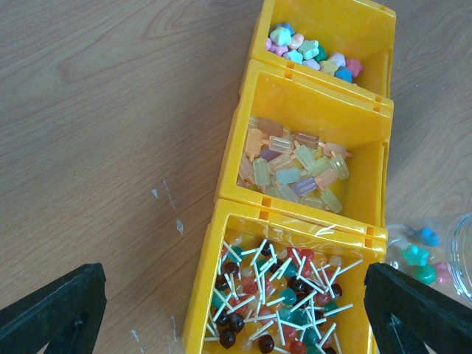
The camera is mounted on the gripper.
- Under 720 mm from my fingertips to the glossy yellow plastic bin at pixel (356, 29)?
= yes
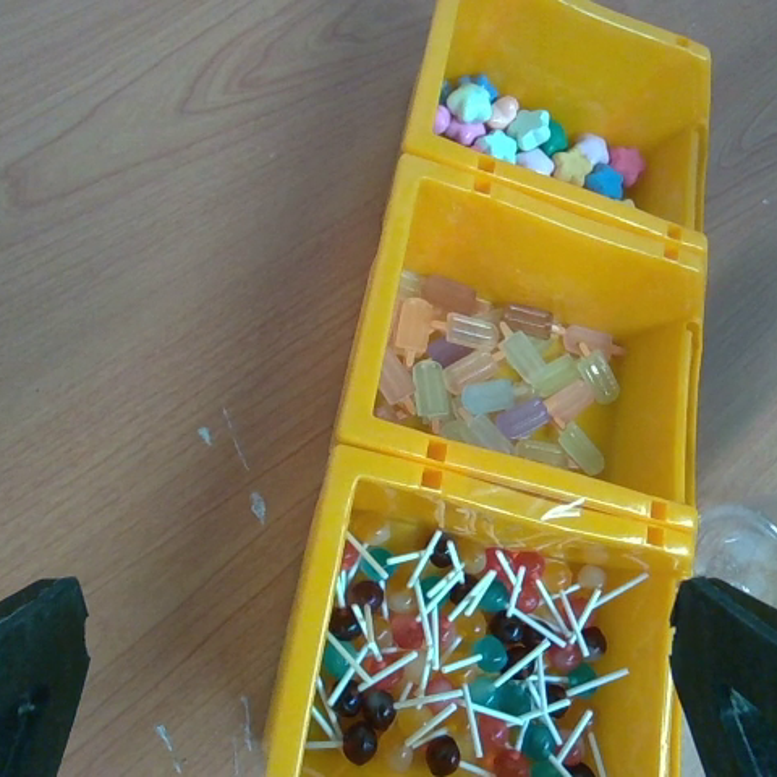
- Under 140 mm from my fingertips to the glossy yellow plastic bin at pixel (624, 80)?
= no
